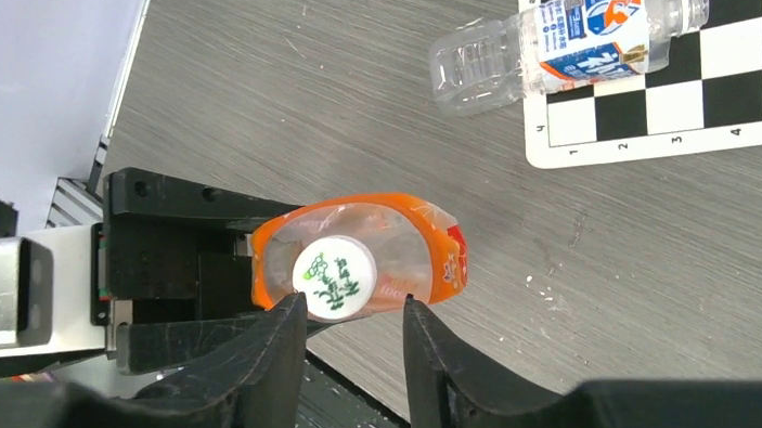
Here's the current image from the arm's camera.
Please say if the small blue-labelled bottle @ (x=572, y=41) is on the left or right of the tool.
right
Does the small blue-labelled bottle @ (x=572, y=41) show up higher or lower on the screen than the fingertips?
higher
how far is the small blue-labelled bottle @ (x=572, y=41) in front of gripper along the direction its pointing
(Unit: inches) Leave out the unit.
9.8
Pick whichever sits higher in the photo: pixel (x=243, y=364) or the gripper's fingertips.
the gripper's fingertips
